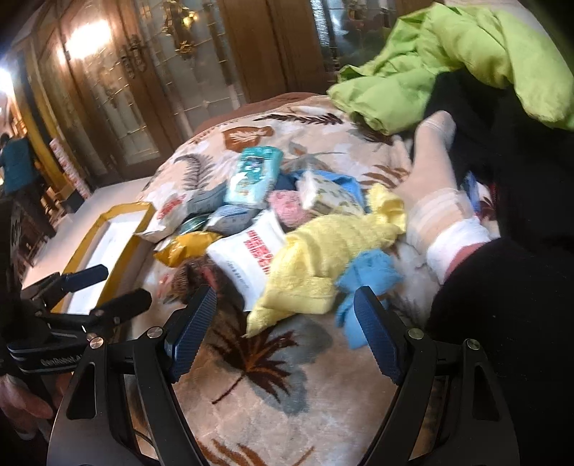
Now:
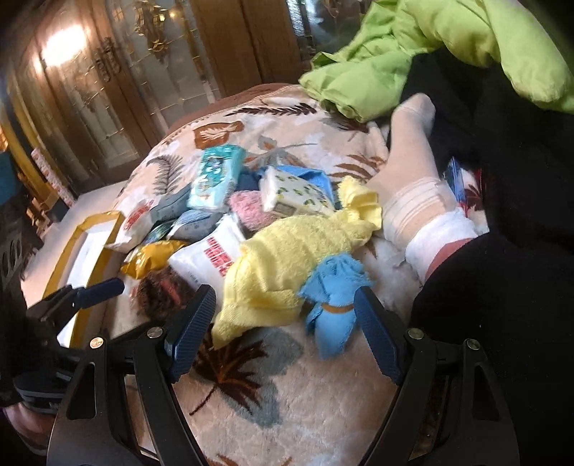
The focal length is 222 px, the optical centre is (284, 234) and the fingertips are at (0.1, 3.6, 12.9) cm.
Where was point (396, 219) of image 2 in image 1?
[419, 225]
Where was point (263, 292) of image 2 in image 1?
[306, 279]
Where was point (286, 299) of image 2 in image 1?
[324, 288]
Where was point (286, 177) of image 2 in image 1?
[322, 180]
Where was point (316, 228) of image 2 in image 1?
[352, 226]
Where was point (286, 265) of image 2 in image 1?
[329, 255]
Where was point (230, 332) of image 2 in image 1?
[268, 318]
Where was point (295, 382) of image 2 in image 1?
[323, 371]
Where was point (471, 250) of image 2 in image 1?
[485, 253]
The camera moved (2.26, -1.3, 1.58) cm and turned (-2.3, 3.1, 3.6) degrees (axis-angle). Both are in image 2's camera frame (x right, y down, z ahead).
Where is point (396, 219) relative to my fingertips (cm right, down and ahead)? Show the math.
Same point in image 1: (419, 225)
Lens distortion: too large to triangulate
Depth ≈ 20.1 cm
Right of the camera ≈ 11.2 cm
Down from the camera ≈ -1.5 cm
From the fingertips = (right, down, depth) - fingertips = (11.2, -1.5, 20.1) - (0.1, 3.6, 12.9) = (11.1, -5.1, 7.2) cm
Would the fingertips close on that exact spot? no
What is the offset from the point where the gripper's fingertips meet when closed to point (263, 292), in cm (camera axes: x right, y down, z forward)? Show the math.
Same point in image 1: (306, 279)
Lens distortion: small
With the camera's turn undone = (306, 279) rotated by (2.3, -3.1, -3.6) degrees = (296, 269)
Disparity in x = 296 - 263 = 33 px
Pixels from centre = 296 - 284 = 12 px
Depth = (focal length · move right - pixels from centre · move ahead) / disparity = (222 · 2.26 - 12 · 1.58) / 33 = (501.72 - 18.96) / 33 = 482.76 / 33 = 14.6 cm
Right of the camera ≈ -1.5 cm
Down from the camera ≈ 4.0 cm
From the fingertips = (right, down, depth) - fingertips = (-1.5, 4.0, 14.6) - (0.1, 3.6, 12.9) = (-1.6, 0.4, 1.7) cm
Would the fingertips close on that exact spot? no
